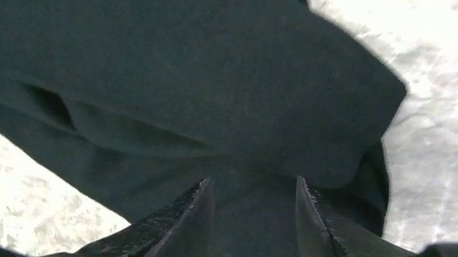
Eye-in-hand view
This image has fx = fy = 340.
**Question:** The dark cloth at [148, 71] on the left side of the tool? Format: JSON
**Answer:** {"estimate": true}

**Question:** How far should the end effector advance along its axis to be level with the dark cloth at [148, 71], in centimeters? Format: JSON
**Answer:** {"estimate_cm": 6.9}

